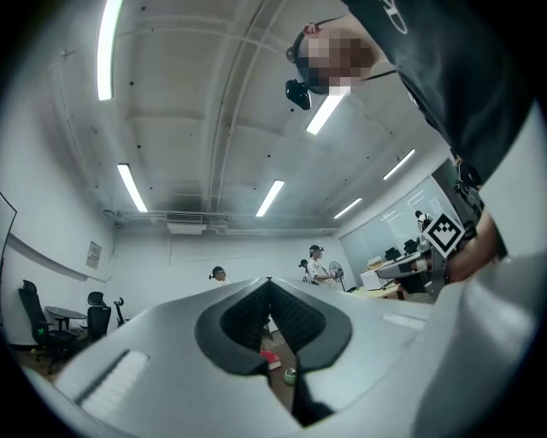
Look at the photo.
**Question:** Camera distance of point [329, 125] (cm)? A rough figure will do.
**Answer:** Maybe 234 cm.

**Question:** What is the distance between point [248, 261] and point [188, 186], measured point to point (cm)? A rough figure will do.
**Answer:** Roughly 264 cm.

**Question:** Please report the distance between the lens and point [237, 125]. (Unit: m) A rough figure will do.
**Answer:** Its depth is about 1.97 m.

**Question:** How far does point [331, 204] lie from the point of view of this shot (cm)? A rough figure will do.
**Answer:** Maybe 535 cm.

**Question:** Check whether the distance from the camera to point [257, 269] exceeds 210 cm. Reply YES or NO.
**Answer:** YES

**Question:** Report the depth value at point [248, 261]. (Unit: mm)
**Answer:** 3741 mm or so.

